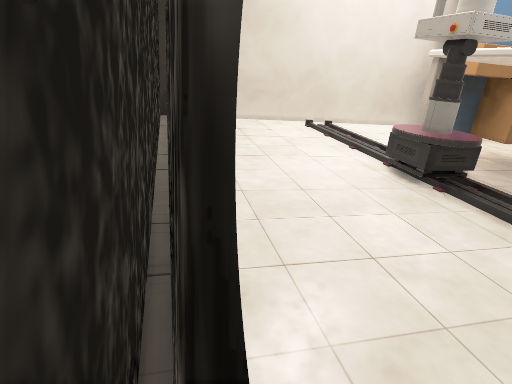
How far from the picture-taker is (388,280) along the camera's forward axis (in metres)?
0.923

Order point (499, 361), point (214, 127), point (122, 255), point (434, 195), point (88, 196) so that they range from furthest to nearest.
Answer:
point (434, 195), point (499, 361), point (122, 255), point (88, 196), point (214, 127)

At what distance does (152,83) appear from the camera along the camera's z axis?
1.401m

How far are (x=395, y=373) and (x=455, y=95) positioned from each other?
1654mm

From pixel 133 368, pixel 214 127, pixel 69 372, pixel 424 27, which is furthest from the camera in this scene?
pixel 424 27

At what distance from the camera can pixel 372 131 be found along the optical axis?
11.053 feet

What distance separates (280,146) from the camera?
7.810 ft

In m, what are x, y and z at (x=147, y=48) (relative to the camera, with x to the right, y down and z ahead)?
(-0.351, -0.464, 1.055)

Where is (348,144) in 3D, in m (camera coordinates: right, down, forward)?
(0.736, -0.378, 2.594)

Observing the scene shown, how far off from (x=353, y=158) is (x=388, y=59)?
2.016m

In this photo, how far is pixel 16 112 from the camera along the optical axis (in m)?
0.126

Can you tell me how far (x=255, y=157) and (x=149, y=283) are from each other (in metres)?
1.321

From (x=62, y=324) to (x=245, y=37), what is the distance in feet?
11.044

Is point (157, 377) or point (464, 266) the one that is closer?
point (157, 377)

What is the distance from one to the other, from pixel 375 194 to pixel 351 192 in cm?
11.7

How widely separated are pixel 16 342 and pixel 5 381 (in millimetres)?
13

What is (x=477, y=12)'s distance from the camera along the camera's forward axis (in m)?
1.499

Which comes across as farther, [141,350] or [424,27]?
[424,27]

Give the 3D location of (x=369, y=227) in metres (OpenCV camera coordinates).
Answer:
(0.430, 0.134, 1.235)

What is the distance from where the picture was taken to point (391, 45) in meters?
3.551

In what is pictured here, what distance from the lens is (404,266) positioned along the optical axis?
99.9cm

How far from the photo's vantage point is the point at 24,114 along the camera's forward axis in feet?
0.437

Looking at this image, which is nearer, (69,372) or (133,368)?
(69,372)
